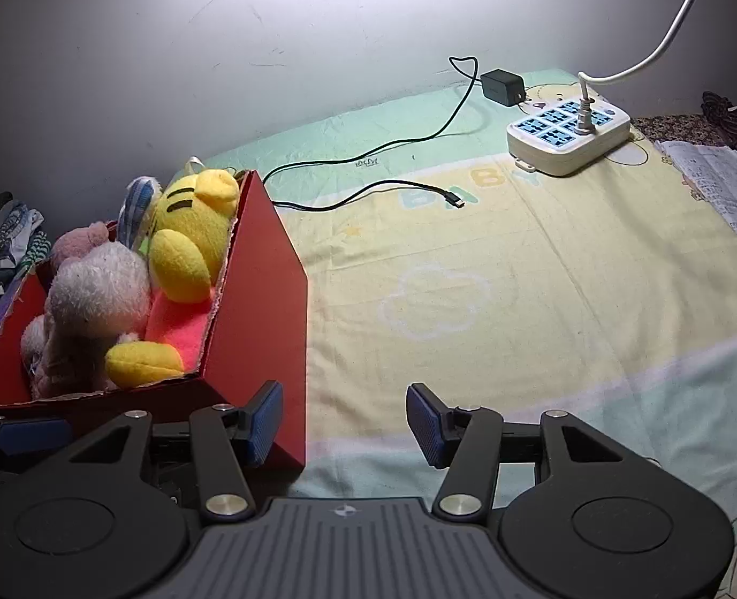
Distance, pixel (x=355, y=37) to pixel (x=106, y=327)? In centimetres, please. Approximately 58.0 cm.
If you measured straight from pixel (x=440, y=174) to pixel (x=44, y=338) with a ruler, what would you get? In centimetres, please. Approximately 45.5 cm.
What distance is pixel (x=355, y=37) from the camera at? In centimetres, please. Approximately 54.9 cm.
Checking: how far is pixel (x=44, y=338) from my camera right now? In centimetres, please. Approximately 27.4 cm.
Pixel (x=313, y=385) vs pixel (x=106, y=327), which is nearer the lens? Pixel (x=106, y=327).
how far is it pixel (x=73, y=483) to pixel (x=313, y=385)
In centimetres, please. Approximately 26.0 cm.
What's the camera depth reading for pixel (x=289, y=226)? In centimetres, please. Approximately 45.7 cm.
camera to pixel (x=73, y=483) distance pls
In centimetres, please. Approximately 5.0 cm.
